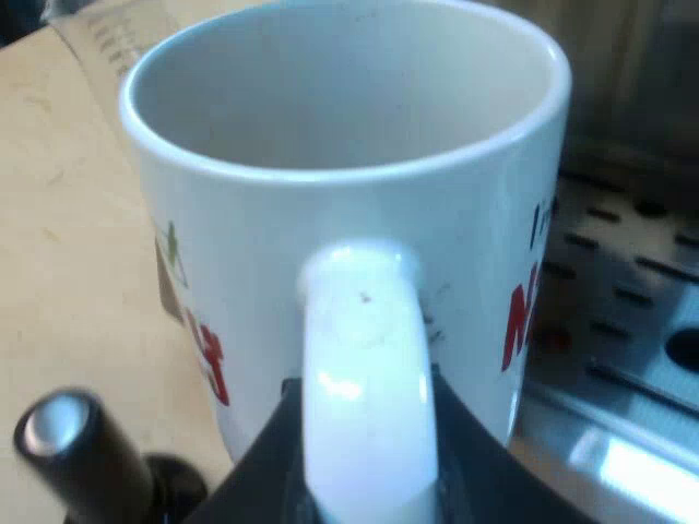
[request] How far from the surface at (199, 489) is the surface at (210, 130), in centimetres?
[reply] They're about 13 cm apart.
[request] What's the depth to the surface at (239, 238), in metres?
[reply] 0.11 m.
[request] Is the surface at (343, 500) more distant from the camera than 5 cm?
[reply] Yes.
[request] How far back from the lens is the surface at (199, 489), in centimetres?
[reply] 23 cm or so.
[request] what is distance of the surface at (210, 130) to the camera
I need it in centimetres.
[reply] I'd say 16 cm.
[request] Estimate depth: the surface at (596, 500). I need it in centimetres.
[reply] 18 cm.
